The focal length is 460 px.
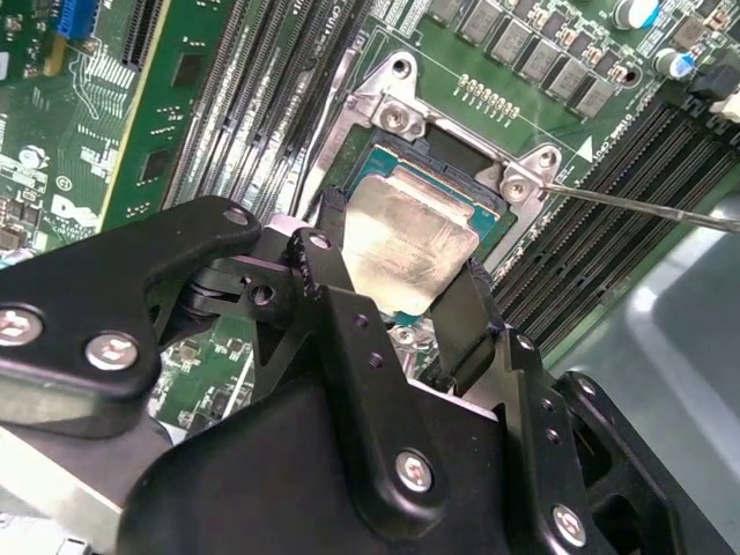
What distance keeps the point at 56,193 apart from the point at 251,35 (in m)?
0.090

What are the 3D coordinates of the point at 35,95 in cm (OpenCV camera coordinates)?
(-10.3, -5.6, 14.1)

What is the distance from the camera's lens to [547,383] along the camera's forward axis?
111 millimetres

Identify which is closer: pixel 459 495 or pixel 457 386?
pixel 459 495

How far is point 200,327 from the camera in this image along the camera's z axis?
0.318 ft

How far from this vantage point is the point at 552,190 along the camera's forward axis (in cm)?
14.7

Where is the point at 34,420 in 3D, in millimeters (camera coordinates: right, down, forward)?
(-40, 18, 55)

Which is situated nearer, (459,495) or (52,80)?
(459,495)

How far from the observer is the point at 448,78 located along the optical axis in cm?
13.7

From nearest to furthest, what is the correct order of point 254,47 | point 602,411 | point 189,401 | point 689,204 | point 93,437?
1. point 93,437
2. point 602,411
3. point 254,47
4. point 689,204
5. point 189,401

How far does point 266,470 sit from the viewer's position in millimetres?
59

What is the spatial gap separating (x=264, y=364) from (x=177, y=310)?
0.022m

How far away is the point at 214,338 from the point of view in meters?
0.191

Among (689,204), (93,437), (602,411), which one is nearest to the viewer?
(93,437)

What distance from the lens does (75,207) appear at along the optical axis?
161mm

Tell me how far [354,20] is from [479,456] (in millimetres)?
117

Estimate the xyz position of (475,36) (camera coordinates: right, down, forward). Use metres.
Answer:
(0.031, -0.068, 0.129)

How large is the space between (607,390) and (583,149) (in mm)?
88

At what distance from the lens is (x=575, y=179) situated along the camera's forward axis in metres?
0.153

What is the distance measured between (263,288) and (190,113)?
66mm

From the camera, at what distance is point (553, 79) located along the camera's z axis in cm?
13.5

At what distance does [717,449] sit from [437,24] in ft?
0.472

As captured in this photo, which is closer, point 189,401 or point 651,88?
point 651,88
